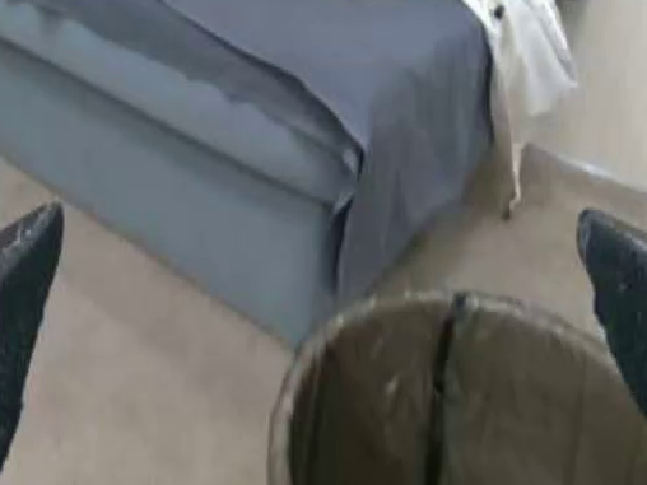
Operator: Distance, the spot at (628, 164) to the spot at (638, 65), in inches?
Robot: 5.6 in
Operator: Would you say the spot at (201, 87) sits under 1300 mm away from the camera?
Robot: Yes
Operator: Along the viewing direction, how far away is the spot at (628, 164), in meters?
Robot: 1.253 m
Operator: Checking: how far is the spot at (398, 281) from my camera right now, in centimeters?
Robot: 92.6 cm
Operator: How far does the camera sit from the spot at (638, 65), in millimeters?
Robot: 1195 mm
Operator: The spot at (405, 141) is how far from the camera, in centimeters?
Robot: 70.0 cm
